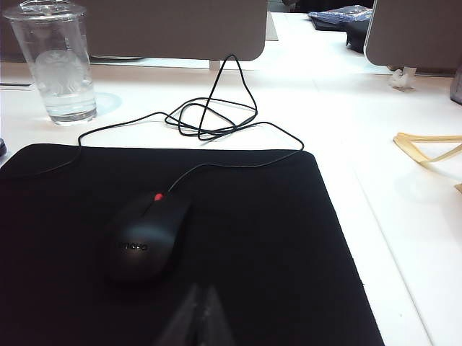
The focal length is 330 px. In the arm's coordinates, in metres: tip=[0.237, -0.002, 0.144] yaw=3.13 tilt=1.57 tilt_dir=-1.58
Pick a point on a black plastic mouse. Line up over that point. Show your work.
Black plastic mouse: at (144, 236)
Spot straight below the gripper: below the image
Offset right in the image ≈ -0.060 m
Offset up in the image ≈ 0.123 m
Image right, in the arm's axes = (cos(yaw), sin(yaw)) = (cos(3.13), sin(3.13)) = (-1.000, 0.012)
Image up, in the arm's axes = (-sin(yaw), cos(yaw)) = (-0.012, -1.000)
Move = offset right × image right + offset up × image up = -0.060 × (-1.000, 0.012) + 0.123 × (-0.012, -1.000) = (0.059, -0.124) m
Goal = tip + move = (0.237, -0.002) + (0.059, -0.124) = (0.296, -0.126) m
Distance to move = √(0.059² + (-0.124)²) = 0.137 m
Lined up to begin with (within 0.02 m)? 0.137 ≥ 0.02, so no
